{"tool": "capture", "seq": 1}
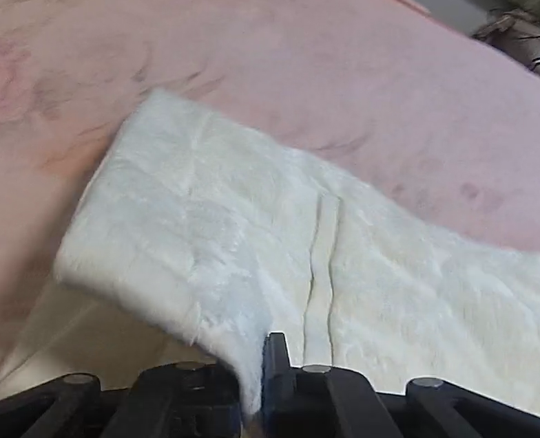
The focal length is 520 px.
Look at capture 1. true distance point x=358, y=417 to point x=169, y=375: 0.04 m
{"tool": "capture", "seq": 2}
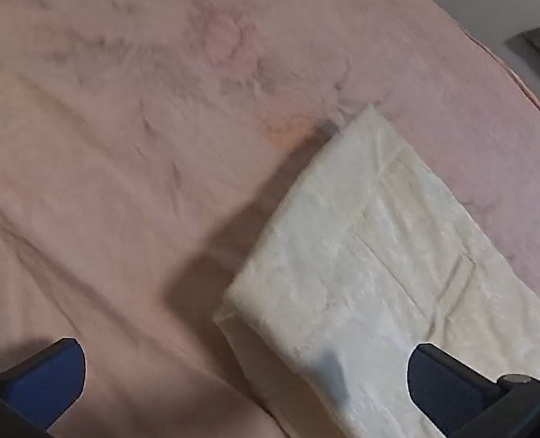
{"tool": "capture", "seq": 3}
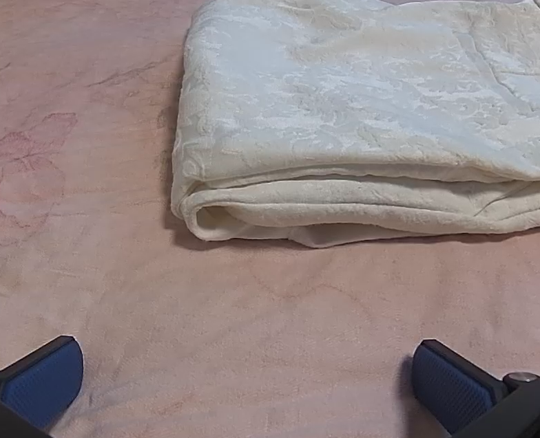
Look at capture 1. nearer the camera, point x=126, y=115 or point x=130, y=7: point x=126, y=115
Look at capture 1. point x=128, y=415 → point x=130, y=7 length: 0.35 m
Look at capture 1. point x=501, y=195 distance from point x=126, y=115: 0.30 m
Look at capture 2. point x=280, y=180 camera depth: 0.29 m
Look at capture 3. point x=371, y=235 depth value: 0.19 m
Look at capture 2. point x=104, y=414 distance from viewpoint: 0.18 m
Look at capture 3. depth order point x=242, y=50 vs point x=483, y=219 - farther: point x=242, y=50
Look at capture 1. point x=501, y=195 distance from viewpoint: 0.40 m
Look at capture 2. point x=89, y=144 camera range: 0.24 m
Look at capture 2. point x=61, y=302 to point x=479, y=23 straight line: 1.51 m
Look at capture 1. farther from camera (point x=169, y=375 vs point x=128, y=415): point x=169, y=375
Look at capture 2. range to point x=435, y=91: 0.50 m
